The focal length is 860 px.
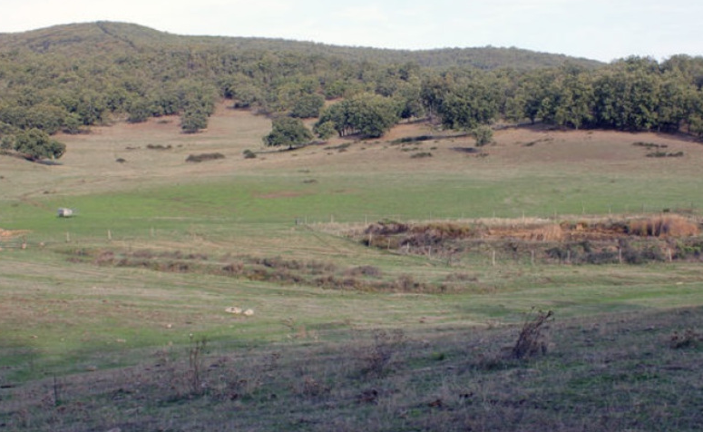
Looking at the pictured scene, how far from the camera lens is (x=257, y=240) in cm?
5479

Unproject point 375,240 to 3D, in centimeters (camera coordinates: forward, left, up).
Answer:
(5571, -155, -155)

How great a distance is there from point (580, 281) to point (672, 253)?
10.9 m

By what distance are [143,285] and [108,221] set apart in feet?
99.6

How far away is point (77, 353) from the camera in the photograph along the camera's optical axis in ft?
74.0

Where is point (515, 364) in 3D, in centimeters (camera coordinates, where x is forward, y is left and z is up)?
(1486, -286, -258)

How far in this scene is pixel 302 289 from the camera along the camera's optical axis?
38.3 metres

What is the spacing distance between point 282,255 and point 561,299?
19141 millimetres

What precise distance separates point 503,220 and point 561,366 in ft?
152

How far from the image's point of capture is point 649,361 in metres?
13.6

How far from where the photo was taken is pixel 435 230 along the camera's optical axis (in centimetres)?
5782

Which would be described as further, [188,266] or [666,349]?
[188,266]

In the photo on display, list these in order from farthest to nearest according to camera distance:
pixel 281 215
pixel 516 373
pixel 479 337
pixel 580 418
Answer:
pixel 281 215, pixel 479 337, pixel 516 373, pixel 580 418

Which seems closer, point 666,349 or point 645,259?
point 666,349

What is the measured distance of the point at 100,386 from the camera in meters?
16.1

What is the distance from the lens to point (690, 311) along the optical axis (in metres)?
23.1

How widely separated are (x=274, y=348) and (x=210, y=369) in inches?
162

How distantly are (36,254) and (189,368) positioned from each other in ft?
113

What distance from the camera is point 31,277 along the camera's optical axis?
37170 millimetres

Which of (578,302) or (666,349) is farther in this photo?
(578,302)

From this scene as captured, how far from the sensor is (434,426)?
9.81 meters

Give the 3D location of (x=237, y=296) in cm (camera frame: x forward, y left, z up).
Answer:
(3466, 452, -319)

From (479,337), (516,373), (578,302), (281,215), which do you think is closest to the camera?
(516,373)
